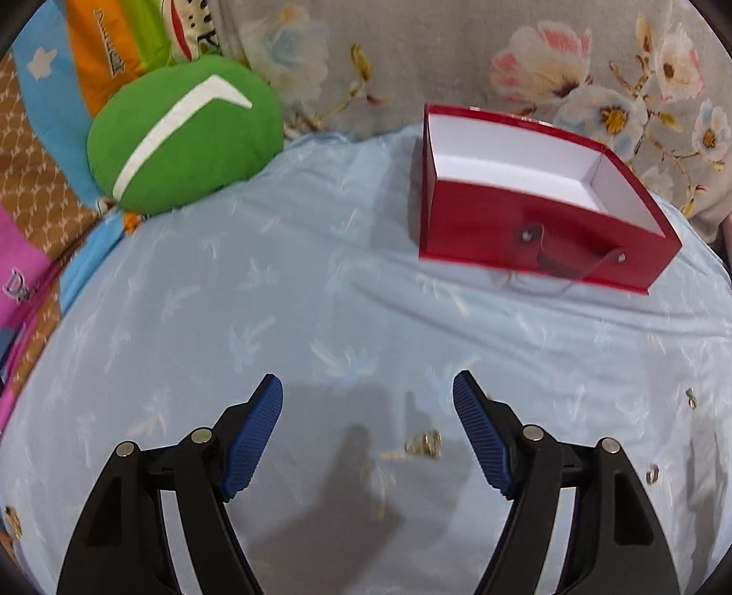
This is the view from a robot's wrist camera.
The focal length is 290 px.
In this image, which is closer: the point at column 146, row 125 or the point at column 280, row 344?

point at column 280, row 344

Estimate how far from the lens the point at column 480, row 203 is. [centimeters] Number only.

22.9

What's the distance between the point at column 385, row 504 and the point at column 280, row 344 in centimeters? Number only.

14.0

Depth of the point at column 211, row 294 from the viewer in centimeters? Number only.

25.5

The point at column 385, row 504: less than 30 cm from camera?

yes

Using depth, how far is the point at column 374, row 161 from the point at column 480, row 203 in centimeters? Number only.

22.1

What distance separates the point at column 413, row 264 from the camera in centimeters? Number only.

28.2

How far back from the lens is the point at column 374, row 161 in centimeters? Number only.

39.5

